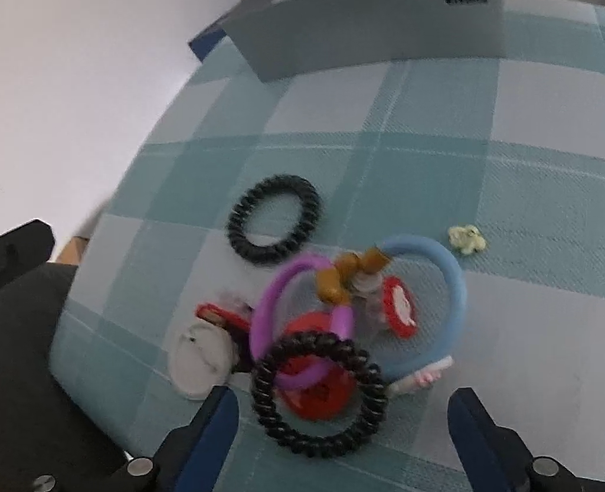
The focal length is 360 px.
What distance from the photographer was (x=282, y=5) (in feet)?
0.639

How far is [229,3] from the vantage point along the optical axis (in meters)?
1.039

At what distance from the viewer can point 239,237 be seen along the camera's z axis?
0.616ft

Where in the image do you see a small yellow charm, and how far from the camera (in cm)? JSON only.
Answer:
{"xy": [467, 238], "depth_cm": 13.2}

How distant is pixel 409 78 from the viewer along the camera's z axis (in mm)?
200

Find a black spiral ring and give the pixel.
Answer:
(319, 402)

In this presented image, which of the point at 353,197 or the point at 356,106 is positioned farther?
the point at 356,106

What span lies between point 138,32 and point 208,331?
1036 mm

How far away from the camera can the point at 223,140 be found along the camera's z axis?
9.74 inches

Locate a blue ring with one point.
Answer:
(454, 286)

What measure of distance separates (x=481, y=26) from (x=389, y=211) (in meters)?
0.131

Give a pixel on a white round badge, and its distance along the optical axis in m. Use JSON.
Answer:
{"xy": [202, 359], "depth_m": 0.168}

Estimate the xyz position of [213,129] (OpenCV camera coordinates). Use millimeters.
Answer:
(-68, -89, 262)

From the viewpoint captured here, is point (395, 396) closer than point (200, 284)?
Yes

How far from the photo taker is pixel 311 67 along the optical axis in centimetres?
24.1

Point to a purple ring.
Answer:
(270, 312)

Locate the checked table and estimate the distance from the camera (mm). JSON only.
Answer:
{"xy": [542, 170], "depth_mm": 136}

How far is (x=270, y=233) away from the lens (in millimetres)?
187

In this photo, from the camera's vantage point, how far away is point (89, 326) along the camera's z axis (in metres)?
0.225

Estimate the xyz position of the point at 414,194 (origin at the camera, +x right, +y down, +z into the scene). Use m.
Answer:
(0.051, -0.025, 0.160)

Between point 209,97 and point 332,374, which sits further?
point 209,97

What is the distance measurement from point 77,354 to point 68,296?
6.2 cm

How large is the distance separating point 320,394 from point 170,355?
0.306 feet
